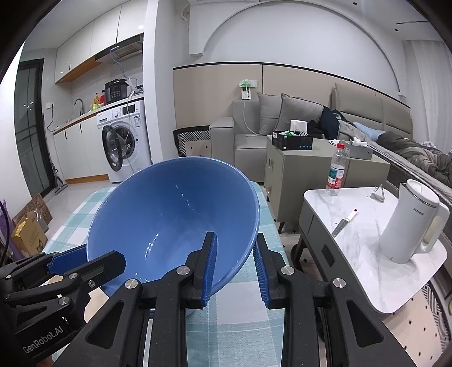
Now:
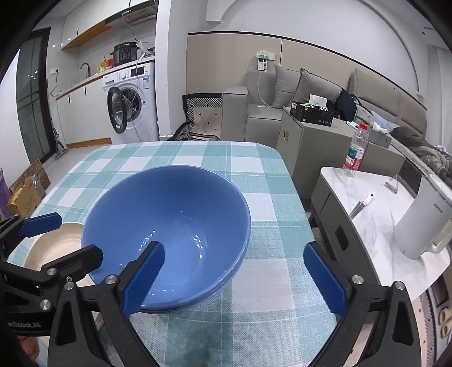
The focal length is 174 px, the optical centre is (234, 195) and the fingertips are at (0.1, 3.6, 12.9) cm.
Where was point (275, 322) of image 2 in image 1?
[252, 331]
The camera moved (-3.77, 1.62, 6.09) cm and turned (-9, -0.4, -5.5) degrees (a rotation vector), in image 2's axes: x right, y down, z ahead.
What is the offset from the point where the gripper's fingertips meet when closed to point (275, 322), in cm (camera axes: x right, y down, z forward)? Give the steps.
In image 1: (252, 331)
Lens distortion: too large to triangulate
Estimated depth ≈ 15.7 cm
Right of the camera ≈ 4.8 cm
Down from the camera ≈ 14.7 cm
From the fingertips = (right, down, depth) - fingertips = (4.8, 14.7, 15.7) - (0.1, 3.6, 12.9) = (4.7, 11.1, 2.8) cm
Would the fingertips close on that exact spot? no
